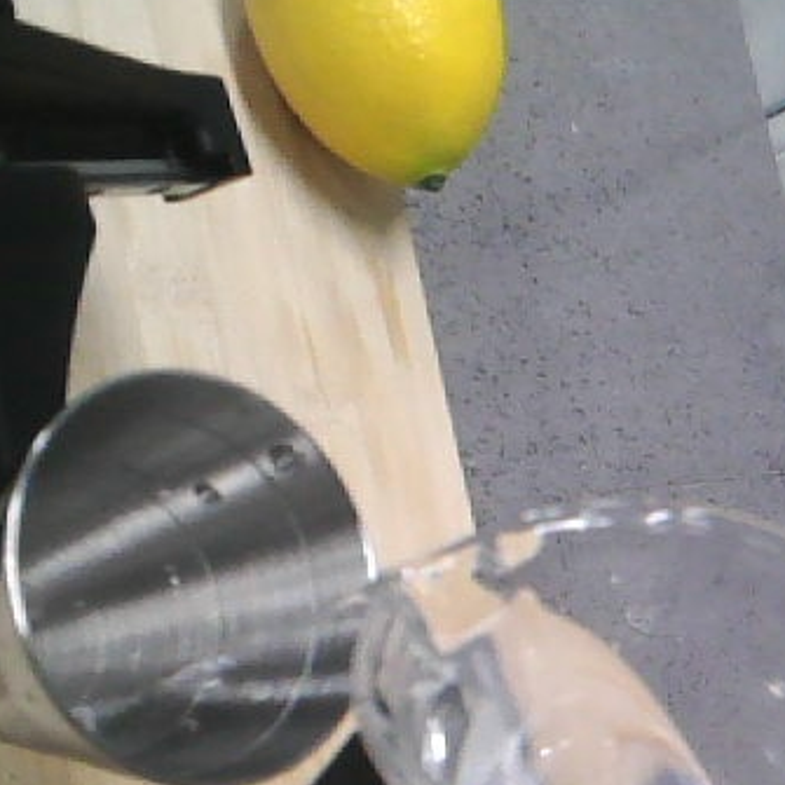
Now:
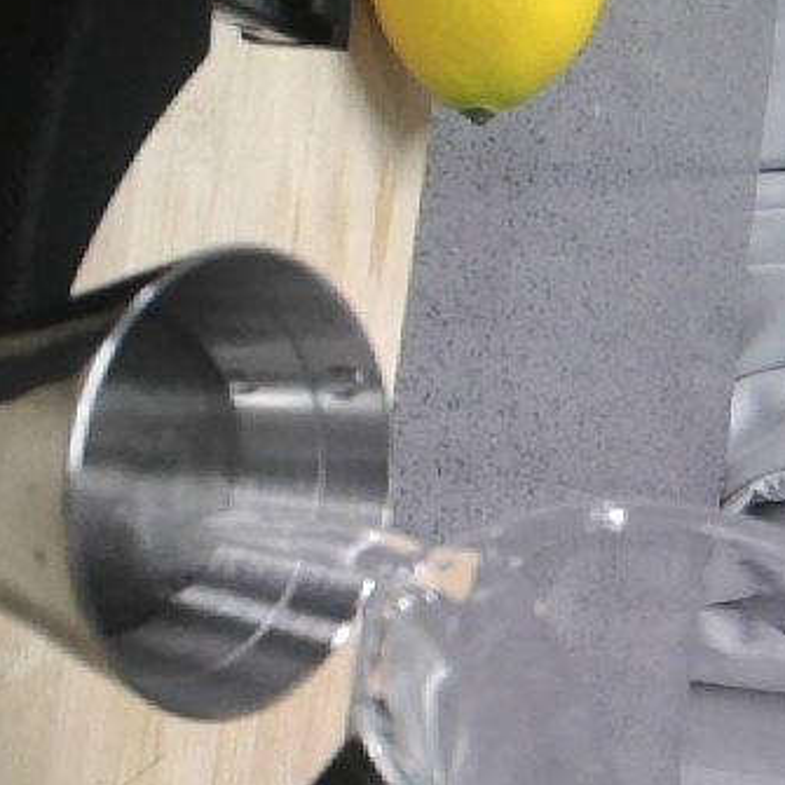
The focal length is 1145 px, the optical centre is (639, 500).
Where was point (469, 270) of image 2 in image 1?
[501, 322]
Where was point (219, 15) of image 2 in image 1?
[121, 192]
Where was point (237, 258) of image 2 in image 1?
[103, 392]
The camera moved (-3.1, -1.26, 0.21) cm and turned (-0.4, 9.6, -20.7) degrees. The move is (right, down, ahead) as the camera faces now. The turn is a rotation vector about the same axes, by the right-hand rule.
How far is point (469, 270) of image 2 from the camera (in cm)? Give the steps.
Same point in image 1: (501, 322)
Lens distortion: small
Without the rotation = (501, 322) rotated by (0.4, -9.6, 20.7) degrees = (381, 235)
Parallax in x = 381 − 469 = -88 px
Pixels from centre = 381 − 639 = -258 px
Depth = (focal length × move right − pixels from centre × move ahead) ÷ parallax = (1145 × (-3.1) − (-258) × 0.21) ÷ (-88) = (-3549.5 − (-54.18)) ÷ (-88) = -3495.32 ÷ (-88) = 39.7 cm
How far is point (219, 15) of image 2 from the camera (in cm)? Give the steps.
Same point in image 1: (121, 192)
Lens distortion: small
Without the rotation = (121, 192) rotated by (0.4, -9.6, 20.7) degrees = (35, -58)
Parallax in x = 35 − 219 = -184 px
Pixels from centre = 35 − 639 = -604 px
Depth = (focal length × move right − pixels from centre × move ahead) ÷ parallax = (1145 × (-3.1) − (-604) × 0.21) ÷ (-184) = (-3549.5 − (-126.84)) ÷ (-184) = -3422.66 ÷ (-184) = 18.6 cm
